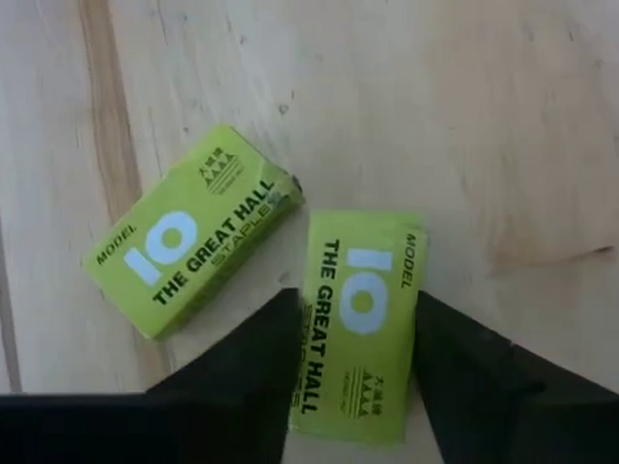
- How far does the camera sit from the surface at [520, 253]?
- 98 millimetres.
- Estimate the camera's range to the surface at [507, 300].
- 97 millimetres.
- What depth would a depth sensor at the camera report for the surface at [355, 275]?
- 87 millimetres.
- 200 millimetres: is the surface at [40, 319] farther than that from the camera? Yes or no?
- No.
- Give the 3D distance separating the surface at [520, 253] and the surface at [40, 319].
- 118 millimetres.
